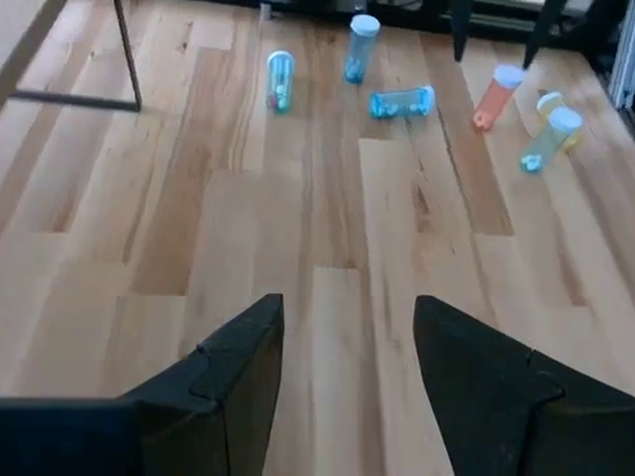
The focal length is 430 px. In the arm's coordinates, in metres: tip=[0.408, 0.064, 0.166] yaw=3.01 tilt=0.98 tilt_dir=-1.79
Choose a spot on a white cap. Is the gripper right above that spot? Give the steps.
White cap: pixel (363, 24)
Where the gripper would land: (298, 446)
Gap right in the image: about 0.047 m
Gap up in the image: about 0.355 m
Image right, in the arm's axes = (cos(yaw), sin(yaw)) = (cos(3.01), sin(3.01)) = (-0.991, 0.131)
Image up, in the arm's axes = (-sin(yaw), cos(yaw)) = (-0.131, -0.991)
Move = gap right * image right + gap up * image up = 0.047 * (-0.991, 0.131) + 0.355 * (-0.131, -0.991) = (-0.093, -0.346) m
New position = tip + move = (0.408, 0.064) + (-0.093, -0.346) = (0.315, -0.282) m
Distance to move = sqrt((-0.093)^2 + (-0.346)^2) = 0.358 m
Lined up (within 0.02 m)? 0.358 >= 0.02, so no
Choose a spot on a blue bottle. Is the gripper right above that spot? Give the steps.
Blue bottle: pixel (413, 101)
Where the gripper would land: (298, 446)
Gap right in the image: about 0.106 m
Gap up in the image: about 0.315 m
Image right, in the arm's axes = (cos(yaw), sin(yaw)) = (cos(3.01), sin(3.01)) = (-0.991, 0.131)
Image up, in the arm's axes = (-sin(yaw), cos(yaw)) = (-0.131, -0.991)
Move = gap right * image right + gap up * image up = 0.106 * (-0.991, 0.131) + 0.315 * (-0.131, -0.991) = (-0.146, -0.298) m
New position = tip + move = (0.408, 0.064) + (-0.146, -0.298) = (0.262, -0.234) m
Distance to move = sqrt((-0.146)^2 + (-0.298)^2) = 0.332 m
Lined up (within 0.02 m)? 0.332 >= 0.02, so no
